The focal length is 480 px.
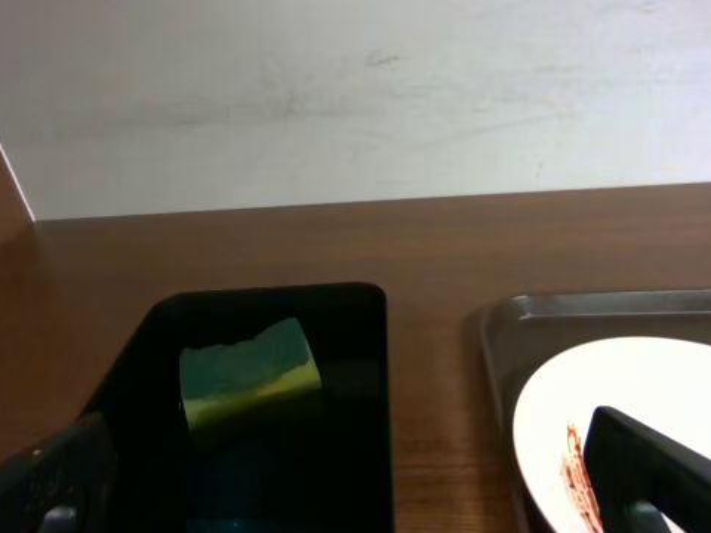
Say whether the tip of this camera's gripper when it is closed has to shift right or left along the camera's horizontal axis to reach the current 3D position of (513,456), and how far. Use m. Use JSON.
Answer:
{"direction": "right", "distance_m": 0.088}

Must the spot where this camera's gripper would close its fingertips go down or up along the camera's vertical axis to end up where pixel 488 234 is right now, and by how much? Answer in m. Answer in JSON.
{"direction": "up", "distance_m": 0.068}

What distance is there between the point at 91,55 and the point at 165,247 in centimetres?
24.7

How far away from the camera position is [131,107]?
1.961 feet

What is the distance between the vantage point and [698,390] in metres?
0.295

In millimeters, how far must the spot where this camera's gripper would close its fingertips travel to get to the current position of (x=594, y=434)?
47

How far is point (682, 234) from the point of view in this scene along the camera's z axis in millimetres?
476

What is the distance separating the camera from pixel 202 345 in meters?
0.395

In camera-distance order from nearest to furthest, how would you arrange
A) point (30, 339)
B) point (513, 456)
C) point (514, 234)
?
point (513, 456) → point (30, 339) → point (514, 234)

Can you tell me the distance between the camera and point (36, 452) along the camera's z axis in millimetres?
74

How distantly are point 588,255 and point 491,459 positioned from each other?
262mm

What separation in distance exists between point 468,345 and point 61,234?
56.6 centimetres

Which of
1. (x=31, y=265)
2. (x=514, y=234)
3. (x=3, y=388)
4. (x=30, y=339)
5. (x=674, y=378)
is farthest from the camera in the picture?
(x=31, y=265)

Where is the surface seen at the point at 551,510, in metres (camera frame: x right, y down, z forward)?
(0.098, 0.121, 0.237)

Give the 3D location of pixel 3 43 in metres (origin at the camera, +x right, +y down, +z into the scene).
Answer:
(-0.423, -0.268, 0.572)

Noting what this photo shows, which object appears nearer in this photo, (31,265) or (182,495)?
(182,495)

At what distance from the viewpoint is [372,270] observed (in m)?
0.479

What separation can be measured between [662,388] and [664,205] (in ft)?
1.037

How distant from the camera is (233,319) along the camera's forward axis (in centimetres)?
38.6

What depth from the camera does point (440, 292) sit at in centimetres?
43.2

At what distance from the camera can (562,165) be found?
1.915 ft

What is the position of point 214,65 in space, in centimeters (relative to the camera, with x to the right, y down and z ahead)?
(-16.6, -23.6, 56.3)

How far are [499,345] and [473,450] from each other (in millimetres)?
98

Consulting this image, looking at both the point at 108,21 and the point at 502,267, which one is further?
the point at 108,21

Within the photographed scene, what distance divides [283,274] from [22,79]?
1.414 feet

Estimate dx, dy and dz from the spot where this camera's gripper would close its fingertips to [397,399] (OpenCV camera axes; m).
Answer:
(0.030, 0.056, 0.232)

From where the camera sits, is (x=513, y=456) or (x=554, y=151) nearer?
(x=513, y=456)
